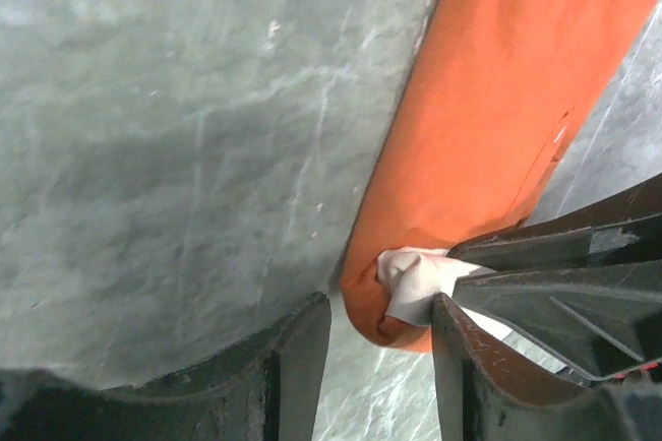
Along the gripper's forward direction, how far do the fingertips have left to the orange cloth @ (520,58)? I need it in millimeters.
66mm

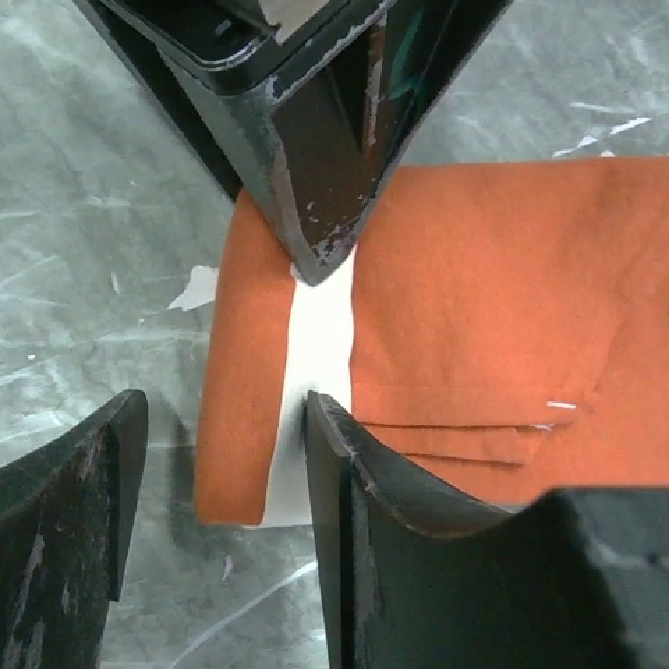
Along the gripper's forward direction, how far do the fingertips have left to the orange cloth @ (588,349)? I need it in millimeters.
28mm

